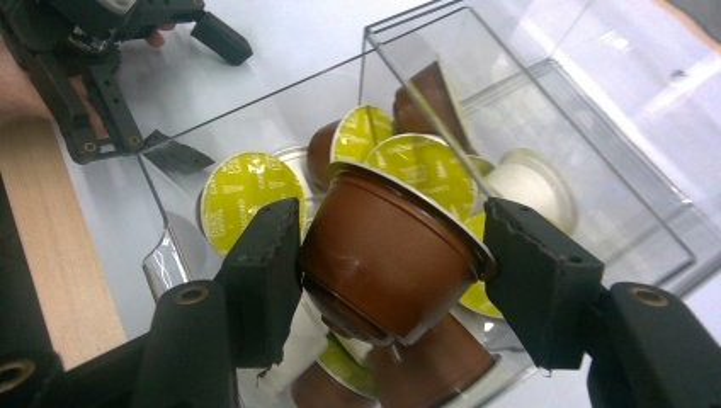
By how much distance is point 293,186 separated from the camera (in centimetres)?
18.3

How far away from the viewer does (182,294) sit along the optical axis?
66 millimetres

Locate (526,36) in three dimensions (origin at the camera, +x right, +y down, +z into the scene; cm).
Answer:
(14.4, -14.4, 31.8)

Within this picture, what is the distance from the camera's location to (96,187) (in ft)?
0.81

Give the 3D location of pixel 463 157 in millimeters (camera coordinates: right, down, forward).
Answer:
(40, -18, 142)

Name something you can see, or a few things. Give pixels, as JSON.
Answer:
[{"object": "clear box", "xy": [596, 204]}]

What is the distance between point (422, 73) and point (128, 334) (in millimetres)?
219

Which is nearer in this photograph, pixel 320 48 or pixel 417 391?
pixel 417 391

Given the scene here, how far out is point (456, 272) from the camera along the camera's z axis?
8.1cm

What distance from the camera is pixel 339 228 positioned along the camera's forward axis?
8.2 cm

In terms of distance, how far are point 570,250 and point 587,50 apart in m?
0.32

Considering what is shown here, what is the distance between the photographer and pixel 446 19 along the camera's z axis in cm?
18.0

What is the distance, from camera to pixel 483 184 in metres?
0.14

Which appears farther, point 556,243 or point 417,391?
point 417,391

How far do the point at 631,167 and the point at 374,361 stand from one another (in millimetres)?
249

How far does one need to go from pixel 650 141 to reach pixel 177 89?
1.191ft

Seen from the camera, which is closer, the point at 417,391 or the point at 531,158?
the point at 417,391

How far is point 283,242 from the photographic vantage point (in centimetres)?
7.7
